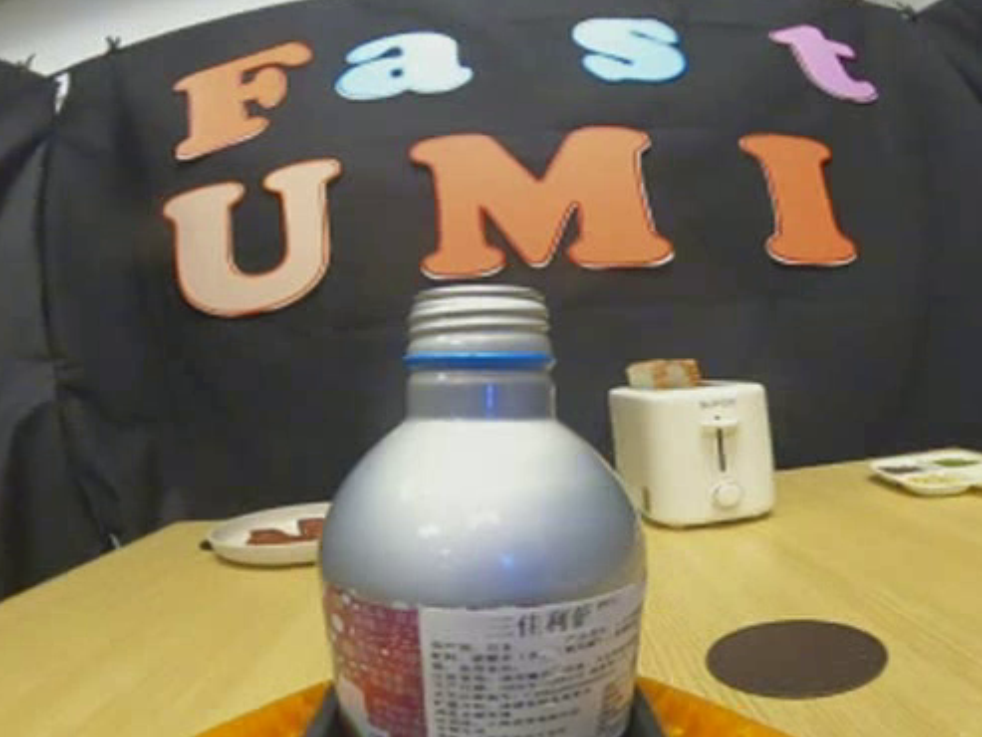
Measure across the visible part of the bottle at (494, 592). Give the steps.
Actual span: about 5.6 cm
Opposite edges: (325, 592), (642, 592)
Span in pixels = 642 - 325 = 317 px
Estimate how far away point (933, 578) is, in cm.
33.3
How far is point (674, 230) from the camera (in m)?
0.873
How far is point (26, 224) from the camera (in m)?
0.905
